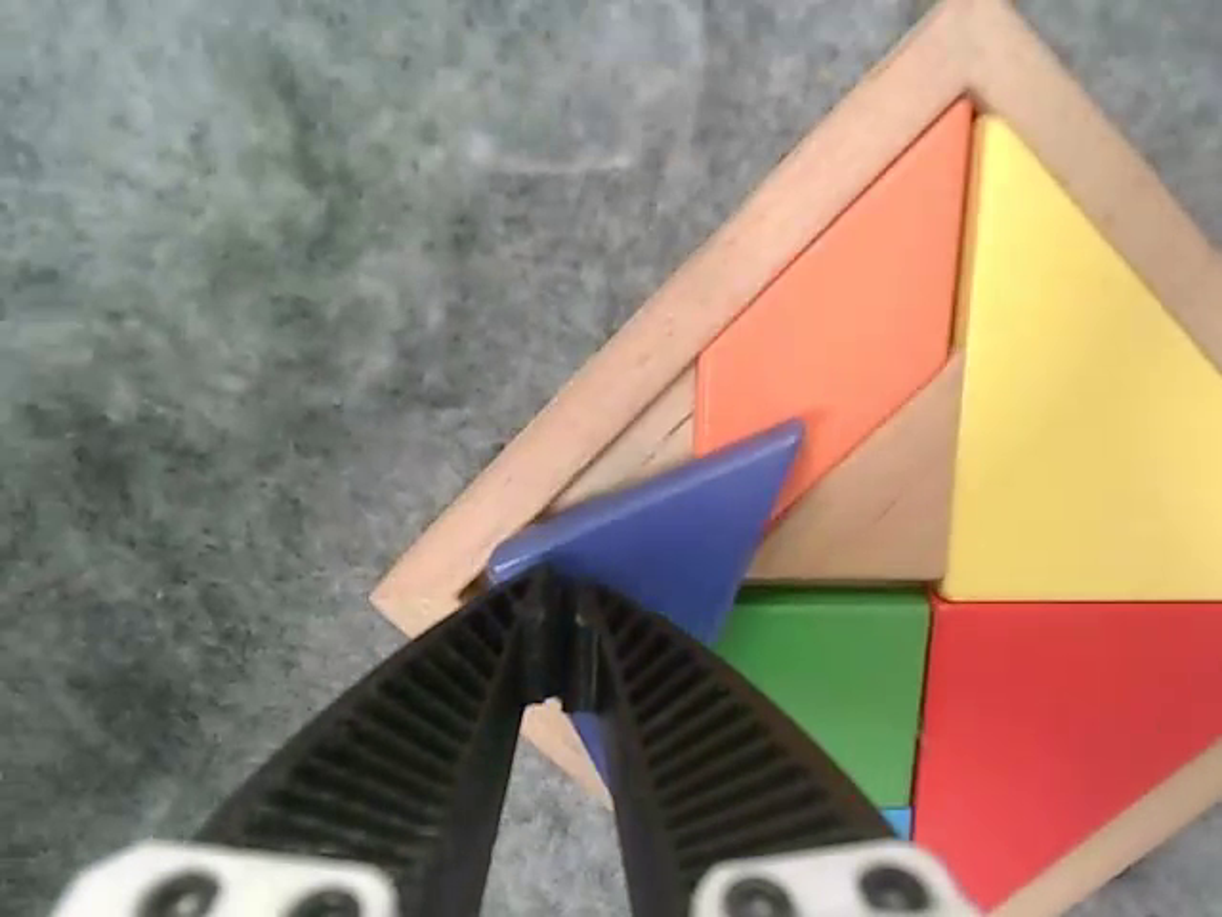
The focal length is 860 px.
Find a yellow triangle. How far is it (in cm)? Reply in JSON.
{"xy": [1070, 383], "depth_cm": 12.4}
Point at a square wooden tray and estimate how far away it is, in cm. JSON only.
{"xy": [631, 365], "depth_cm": 12.7}
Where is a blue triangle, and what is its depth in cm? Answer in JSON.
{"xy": [671, 526], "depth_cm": 12.6}
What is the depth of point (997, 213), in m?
0.12
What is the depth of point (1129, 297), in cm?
12.1
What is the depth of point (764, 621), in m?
0.13
